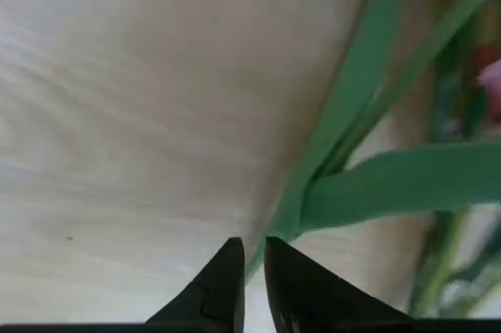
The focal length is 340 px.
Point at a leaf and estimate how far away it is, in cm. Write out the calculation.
Location: (443, 176)
Edge pixels: (420, 149), (428, 209)
Apparent span = sqrt((428 - 420)^2 + (209 - 149)^2) = 61 px
True span ≈ 1.5 cm
Depth = focal length * true span / apparent span = 340 * 1.5 / 61 = 8.4 cm
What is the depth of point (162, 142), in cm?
10.7
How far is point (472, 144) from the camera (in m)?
0.072
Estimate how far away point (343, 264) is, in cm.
14.8
